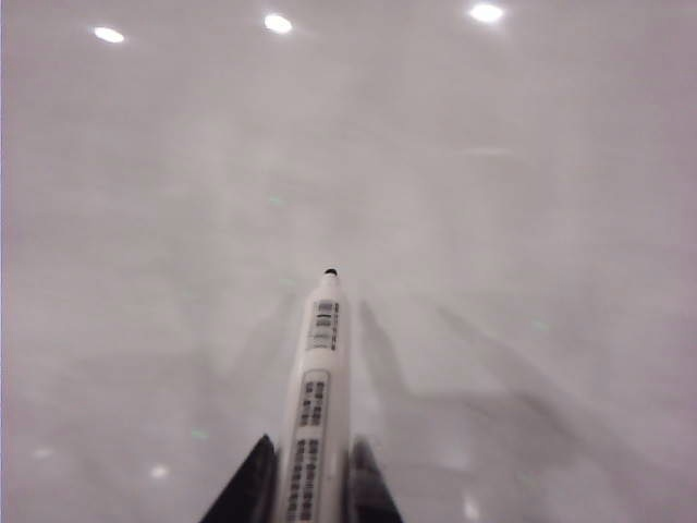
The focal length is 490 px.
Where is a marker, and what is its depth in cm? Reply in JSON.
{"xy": [315, 403], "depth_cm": 10.6}
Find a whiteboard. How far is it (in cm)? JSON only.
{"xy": [489, 218], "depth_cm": 20.5}
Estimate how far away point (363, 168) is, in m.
0.21
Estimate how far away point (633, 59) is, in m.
0.18
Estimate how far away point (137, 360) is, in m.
0.27
